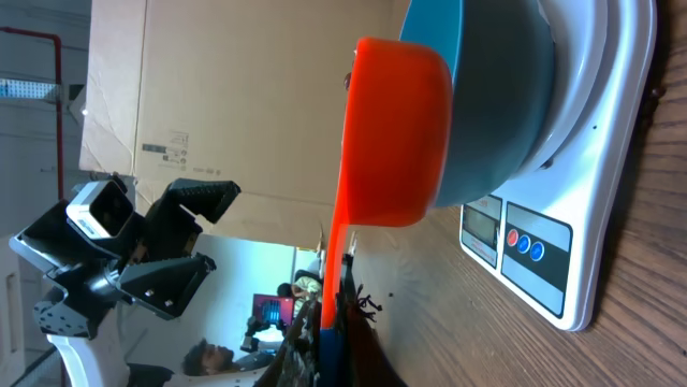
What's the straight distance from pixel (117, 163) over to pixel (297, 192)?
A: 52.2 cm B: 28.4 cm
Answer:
A
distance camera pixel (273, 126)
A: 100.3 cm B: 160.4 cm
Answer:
A
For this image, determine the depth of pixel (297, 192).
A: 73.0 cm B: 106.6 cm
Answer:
B
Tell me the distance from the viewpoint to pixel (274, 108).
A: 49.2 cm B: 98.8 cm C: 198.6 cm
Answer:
B
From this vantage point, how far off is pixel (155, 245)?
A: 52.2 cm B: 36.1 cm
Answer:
B
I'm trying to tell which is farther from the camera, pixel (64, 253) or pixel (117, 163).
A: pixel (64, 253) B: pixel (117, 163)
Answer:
B
